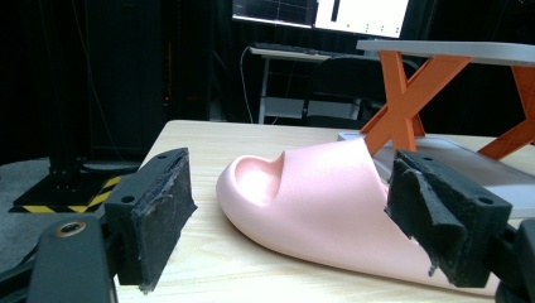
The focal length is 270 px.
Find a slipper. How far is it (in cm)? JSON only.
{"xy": [303, 200], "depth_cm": 20.9}
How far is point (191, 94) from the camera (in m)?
1.89
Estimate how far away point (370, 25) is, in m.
1.87
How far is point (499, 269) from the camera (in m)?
0.06
